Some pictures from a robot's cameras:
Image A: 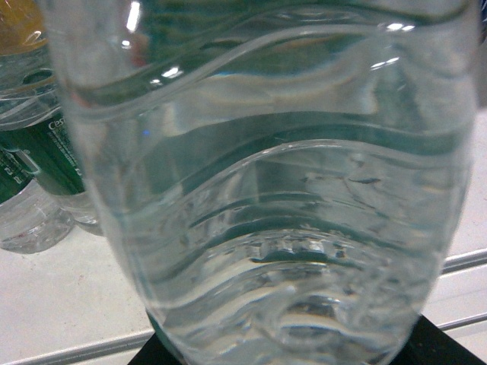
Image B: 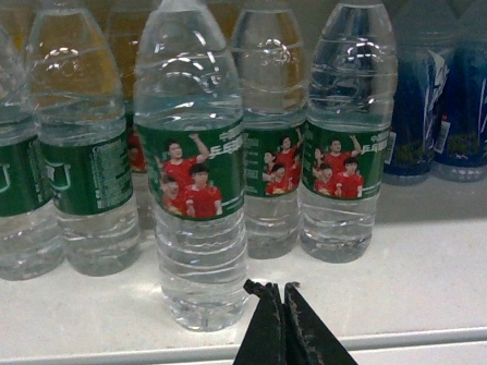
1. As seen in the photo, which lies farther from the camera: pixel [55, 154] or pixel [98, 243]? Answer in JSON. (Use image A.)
{"result": "pixel [98, 243]"}
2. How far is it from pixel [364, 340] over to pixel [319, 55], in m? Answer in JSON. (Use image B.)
{"result_m": 0.200}
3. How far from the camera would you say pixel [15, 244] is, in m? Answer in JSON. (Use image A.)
{"result_m": 0.227}
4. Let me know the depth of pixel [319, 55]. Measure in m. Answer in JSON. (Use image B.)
{"result_m": 0.308}
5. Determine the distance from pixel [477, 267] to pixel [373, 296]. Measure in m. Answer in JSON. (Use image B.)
{"result_m": 0.103}
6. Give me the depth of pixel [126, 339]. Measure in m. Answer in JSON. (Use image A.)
{"result_m": 0.200}
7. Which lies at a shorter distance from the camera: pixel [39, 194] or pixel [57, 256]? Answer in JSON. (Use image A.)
{"result": "pixel [39, 194]"}
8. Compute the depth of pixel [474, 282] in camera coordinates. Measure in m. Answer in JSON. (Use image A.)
{"result_m": 0.219}
